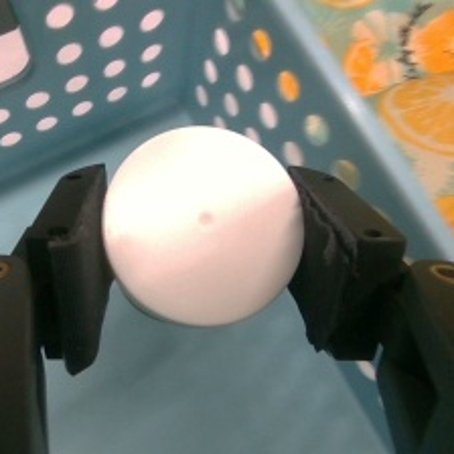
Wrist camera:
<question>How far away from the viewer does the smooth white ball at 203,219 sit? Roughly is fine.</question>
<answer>The camera is 8 centimeters from the smooth white ball at 203,219.</answer>
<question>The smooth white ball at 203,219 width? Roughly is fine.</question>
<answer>My estimate is 4 centimeters.</answer>
